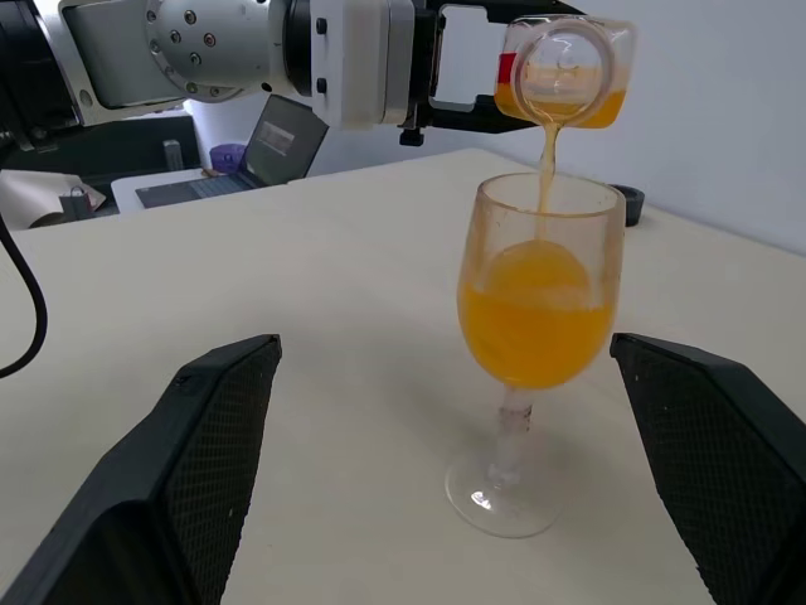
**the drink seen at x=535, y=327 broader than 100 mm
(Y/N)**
N.

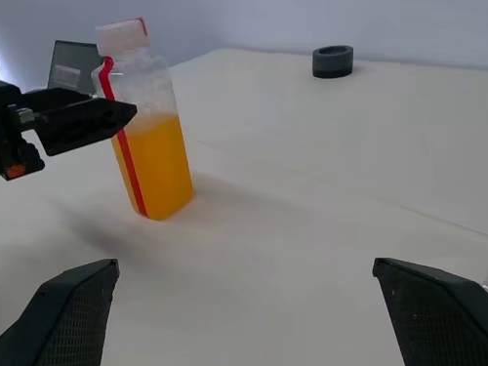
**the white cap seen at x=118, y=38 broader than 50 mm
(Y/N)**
N.

